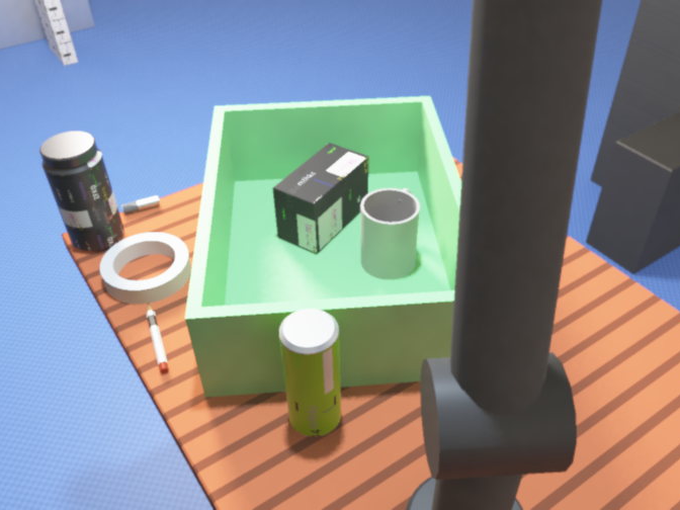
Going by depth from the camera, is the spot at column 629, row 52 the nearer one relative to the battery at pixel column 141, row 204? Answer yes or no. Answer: no
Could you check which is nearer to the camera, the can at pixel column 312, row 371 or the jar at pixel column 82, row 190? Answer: the can
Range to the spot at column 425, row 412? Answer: 46.2 cm
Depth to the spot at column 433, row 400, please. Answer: 42.3 cm
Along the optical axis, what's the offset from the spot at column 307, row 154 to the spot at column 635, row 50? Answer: 104.1 cm
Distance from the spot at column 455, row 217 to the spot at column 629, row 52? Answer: 159.4 cm
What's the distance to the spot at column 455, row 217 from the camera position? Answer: 74.9 cm
